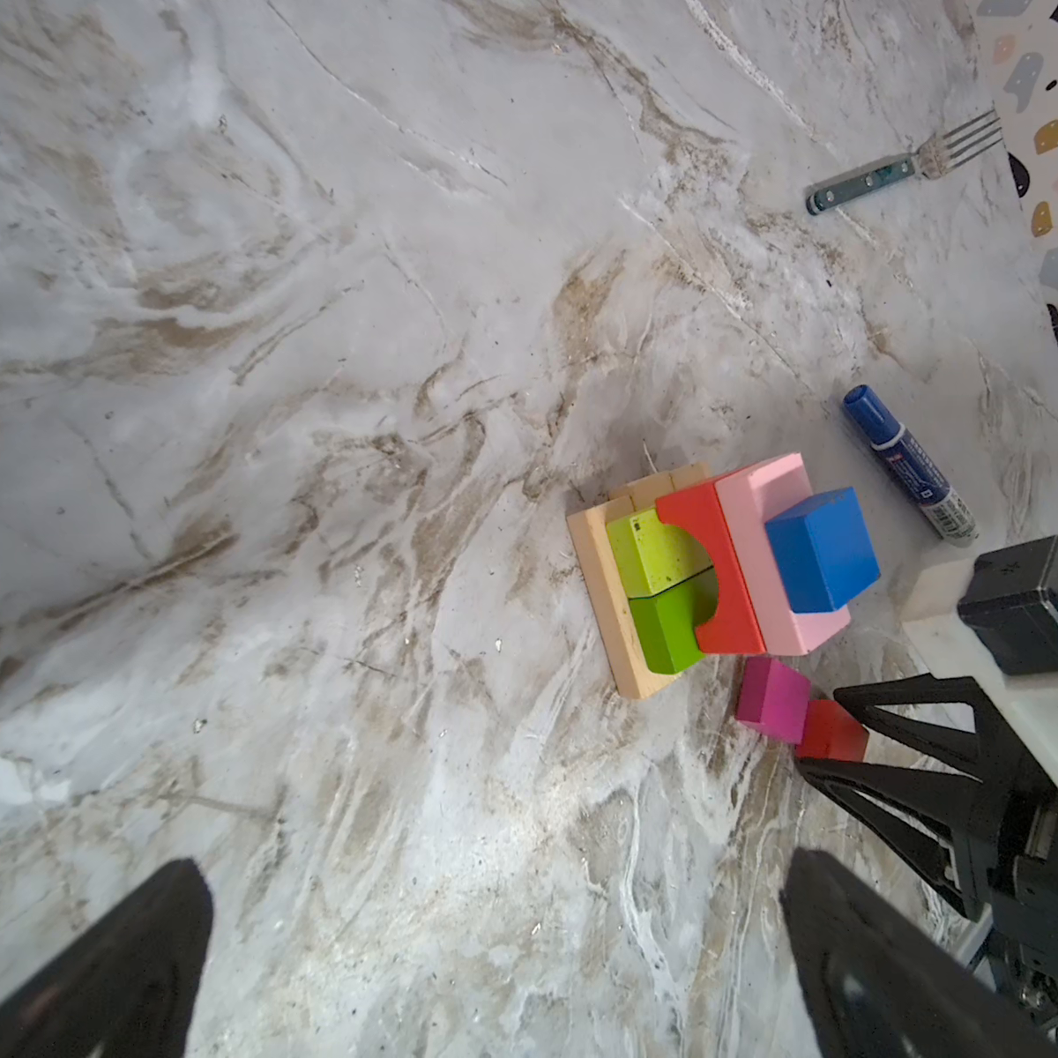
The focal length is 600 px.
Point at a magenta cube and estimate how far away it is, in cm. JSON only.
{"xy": [771, 689], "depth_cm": 27.8}
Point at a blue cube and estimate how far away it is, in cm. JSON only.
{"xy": [819, 534], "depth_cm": 18.4}
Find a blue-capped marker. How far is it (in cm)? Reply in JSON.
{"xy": [895, 446], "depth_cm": 34.8}
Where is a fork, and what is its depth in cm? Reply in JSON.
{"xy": [954, 148], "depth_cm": 43.0}
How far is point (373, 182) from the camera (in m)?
0.224
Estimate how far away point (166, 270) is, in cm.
18.8
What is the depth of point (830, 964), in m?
0.081
